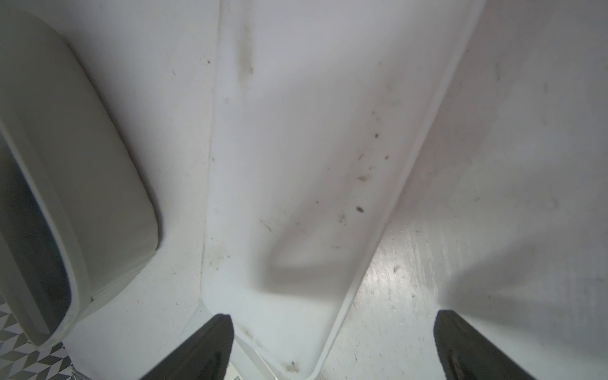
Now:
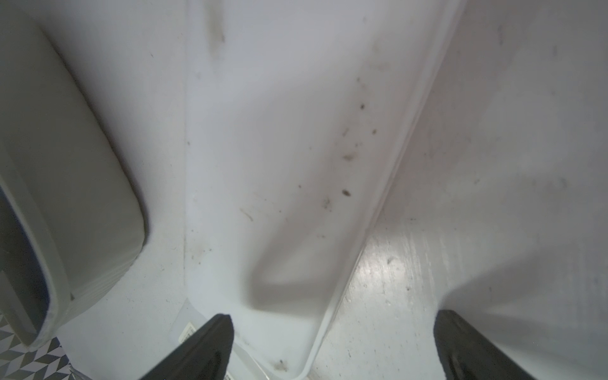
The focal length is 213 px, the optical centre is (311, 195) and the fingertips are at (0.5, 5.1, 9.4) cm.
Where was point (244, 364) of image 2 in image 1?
[255, 366]
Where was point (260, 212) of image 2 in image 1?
[278, 223]
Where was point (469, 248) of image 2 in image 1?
[469, 259]
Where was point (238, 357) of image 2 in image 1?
[250, 359]
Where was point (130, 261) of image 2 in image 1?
[143, 264]
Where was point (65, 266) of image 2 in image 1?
[88, 268]
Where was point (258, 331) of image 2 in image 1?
[270, 330]
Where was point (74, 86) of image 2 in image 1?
[96, 97]
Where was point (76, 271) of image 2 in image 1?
[97, 273]
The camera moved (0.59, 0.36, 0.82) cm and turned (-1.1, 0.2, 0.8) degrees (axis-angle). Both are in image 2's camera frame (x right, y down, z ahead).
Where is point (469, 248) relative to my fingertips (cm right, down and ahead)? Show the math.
In image 1: (469, 259)
Lens distortion: small
Without the rotation = (469, 259) rotated by (1.1, -0.2, -0.8) degrees = (468, 252)
Shift in y = 252 - 248 = 4 px, too small to triangulate
Depth by eye ≈ 8.4 cm
Right of the camera = (x - centre x) × depth / focal length = (469 - 311) × 8.4 / 213 = 6.2 cm
Down from the camera = (y - centre y) × depth / focal length = (248 - 195) × 8.4 / 213 = 2.1 cm
Offset = (right, down, depth) - fingertips = (6.2, 2.1, 8.4) - (0.5, 5.1, 9.4) = (5.7, -3.0, -1.0) cm
Would the fingertips close on that exact spot? no
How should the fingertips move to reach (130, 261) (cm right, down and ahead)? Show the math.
In image 1: (143, 264)
Lens distortion: small
Without the rotation = (143, 264) rotated by (1.1, -0.2, -0.8) degrees = (144, 262)
Shift in x = 144 - 130 = 14 px
Pixels from centre = 144 - 311 = -167 px
Depth = (focal length × move right - pixels from centre × move ahead) / shift = (213 × 0.59 - (-167) × 0.82) / 14 = (125.67 - (-136.94)) / 14 = 262.61 / 14 = 18.8 cm
Right of the camera ≈ -16.1 cm
Down from the camera ≈ 5.5 cm
Offset = (right, down, depth) - fingertips = (-16.1, 5.5, 18.8) - (0.5, 5.1, 9.4) = (-16.6, 0.4, 9.4) cm
Would the fingertips close on that exact spot? no
